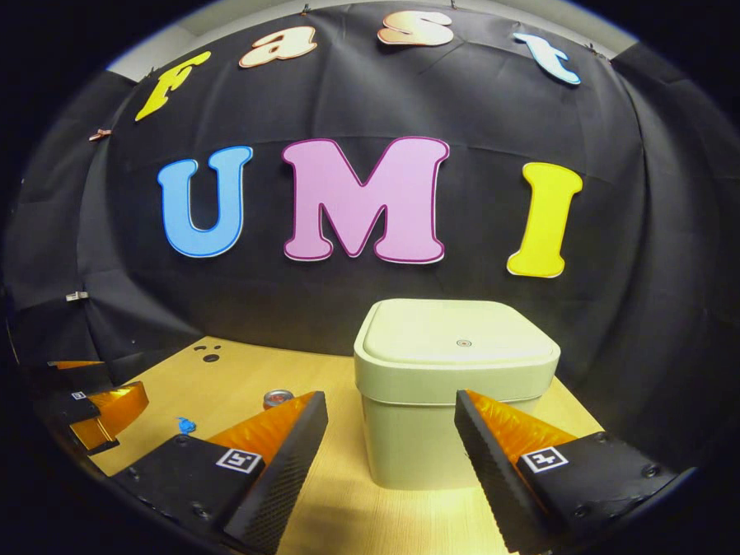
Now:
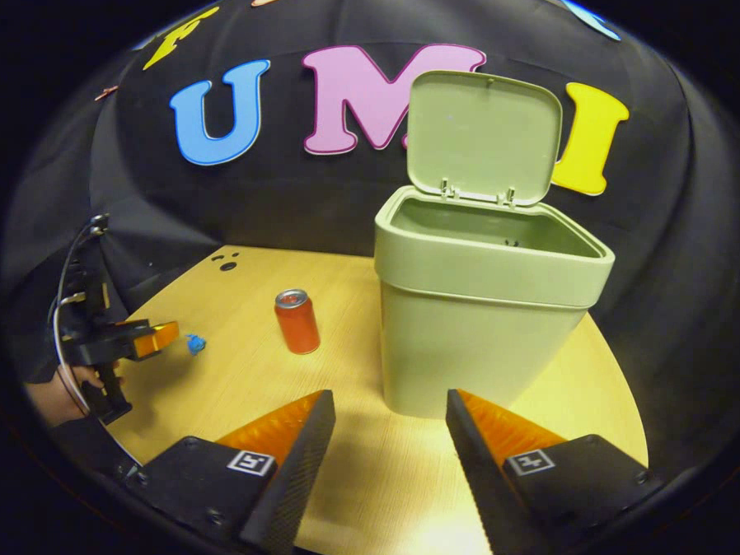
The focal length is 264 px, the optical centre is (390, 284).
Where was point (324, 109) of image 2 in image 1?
[302, 213]
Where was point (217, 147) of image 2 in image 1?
[202, 240]
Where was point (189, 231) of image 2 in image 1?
[171, 317]
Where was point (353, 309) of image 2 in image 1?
[335, 406]
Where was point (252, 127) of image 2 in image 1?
[235, 223]
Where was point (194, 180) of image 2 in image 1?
[178, 268]
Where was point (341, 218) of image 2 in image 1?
[320, 321]
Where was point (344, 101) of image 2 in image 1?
[320, 205]
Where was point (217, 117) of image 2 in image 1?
[203, 205]
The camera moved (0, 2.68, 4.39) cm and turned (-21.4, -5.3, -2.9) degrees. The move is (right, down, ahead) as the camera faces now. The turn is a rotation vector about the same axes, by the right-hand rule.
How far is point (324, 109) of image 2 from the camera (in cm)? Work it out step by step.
Same point in image 1: (302, 213)
Lens distortion: too large to triangulate
Depth ≈ 40.2 cm
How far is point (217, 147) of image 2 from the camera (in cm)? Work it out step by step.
Same point in image 1: (202, 240)
Lens distortion: too large to triangulate
Depth ≈ 45.5 cm
